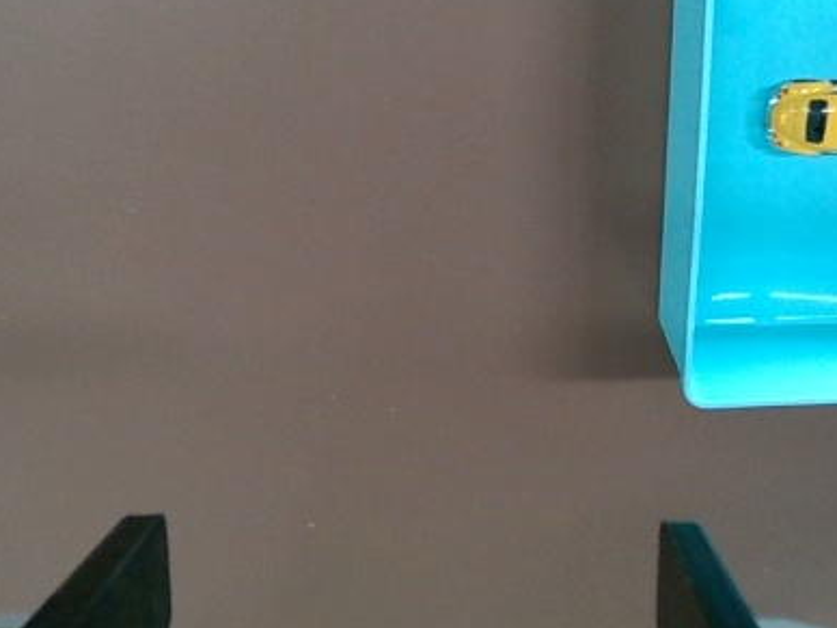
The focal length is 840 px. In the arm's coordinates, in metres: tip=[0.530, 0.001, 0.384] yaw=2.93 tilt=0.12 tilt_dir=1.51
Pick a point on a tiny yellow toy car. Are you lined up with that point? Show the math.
Tiny yellow toy car: pixel (822, 115)
Where the gripper would land: (441, 190)
Offset right in the picture: about 0.230 m
Offset up in the picture: about 0.048 m
Picture right, in the arm's axes = (cos(yaw), sin(yaw)) = (cos(2.93), sin(2.93)) = (-0.978, 0.210)
Picture up, in the arm's axes = (-sin(yaw), cos(yaw)) = (-0.210, -0.978)
Move = offset right * picture right + offset up * picture up = 0.230 * (-0.978, 0.210) + 0.048 * (-0.210, -0.978) = (-0.235, 0.001) m
New position = tip + move = (0.530, 0.001) + (-0.235, 0.001) = (0.295, 0.002) m
Distance to move = sqrt((-0.235)^2 + 0.001^2) = 0.235 m
Lined up (within 0.02 m)? 0.235 >= 0.02, so no
